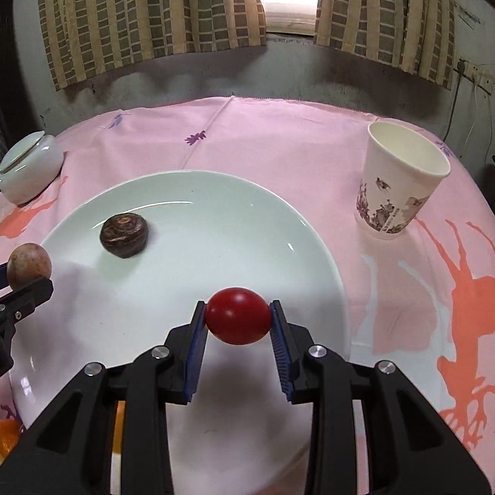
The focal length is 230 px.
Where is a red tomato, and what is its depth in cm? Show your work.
Position in the image: (237, 315)
Edges: (204, 316), (272, 316)
Apparent span = 272 - 204 = 68 px
Actual span ≈ 3.2 cm
Depth = focal length × actual span / apparent span = 230 × 3.2 / 68 = 10.8 cm
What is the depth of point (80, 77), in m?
0.559
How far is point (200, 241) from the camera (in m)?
0.182
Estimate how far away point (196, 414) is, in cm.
11.0
